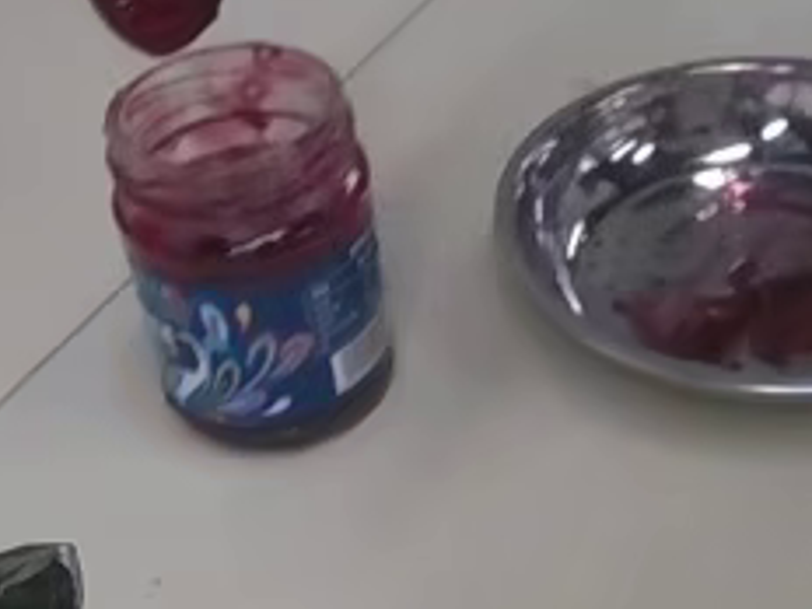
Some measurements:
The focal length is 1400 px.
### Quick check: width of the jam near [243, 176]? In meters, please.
0.052 m

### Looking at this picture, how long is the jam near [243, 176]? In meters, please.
0.088 m

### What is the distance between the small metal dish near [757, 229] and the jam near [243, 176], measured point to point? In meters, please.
0.154 m

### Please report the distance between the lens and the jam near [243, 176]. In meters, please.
0.280 m

